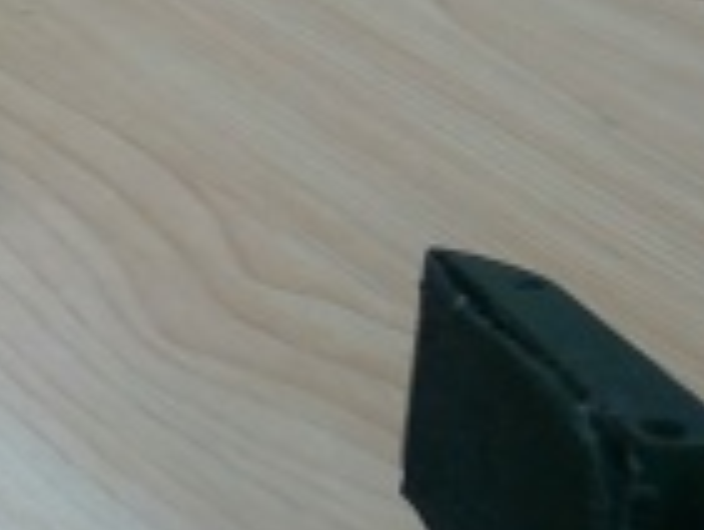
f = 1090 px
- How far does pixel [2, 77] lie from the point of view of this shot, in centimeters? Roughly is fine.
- 26cm.
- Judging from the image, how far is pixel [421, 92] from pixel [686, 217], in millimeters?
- 67mm.
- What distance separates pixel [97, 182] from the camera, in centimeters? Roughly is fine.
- 25cm.
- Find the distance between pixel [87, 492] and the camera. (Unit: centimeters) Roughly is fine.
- 20cm.
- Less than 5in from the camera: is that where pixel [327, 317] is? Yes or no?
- No.
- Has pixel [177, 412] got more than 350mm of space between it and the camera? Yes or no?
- No.
